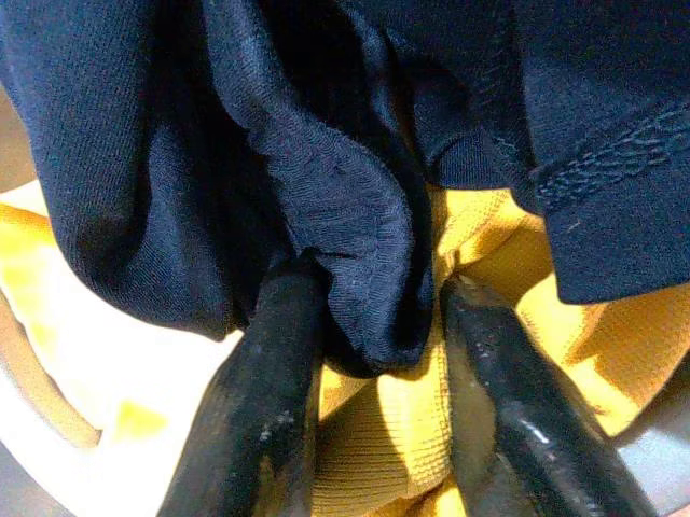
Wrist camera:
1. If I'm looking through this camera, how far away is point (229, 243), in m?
0.104 m or so.
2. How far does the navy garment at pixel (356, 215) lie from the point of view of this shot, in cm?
It's 9.2 cm away.
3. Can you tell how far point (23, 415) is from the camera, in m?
About 0.138 m from the camera.
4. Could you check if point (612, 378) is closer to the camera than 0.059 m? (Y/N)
N
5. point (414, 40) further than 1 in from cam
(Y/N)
Y
